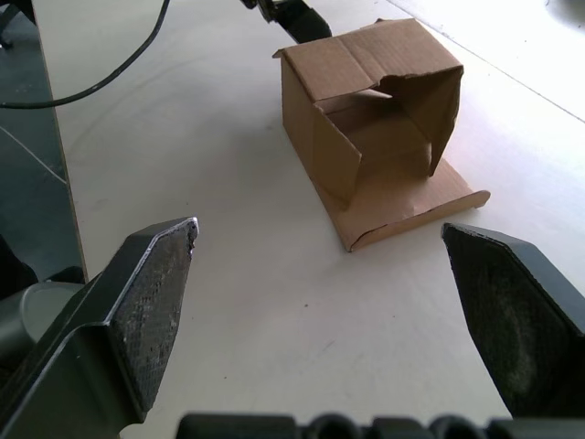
What distance separates the point at (105, 275) from the camera (meters)? Just the number. 0.065
Depth to the point at (423, 174), please. Give it in meters. Just the number. 0.248
In this picture, how far from the camera is the point at (298, 172) (meters)? Just the number. 0.255
How far do you reckon the point at (423, 174) is from the point at (105, 275) (meters)? Just the number. 0.226
Looking from the camera, how much further away is the point at (520, 58) than the point at (69, 165) (meters)? Just the number. 0.062
Which is farther from the spot the photo was taken from, the point at (419, 133) or the point at (379, 217)? point at (419, 133)
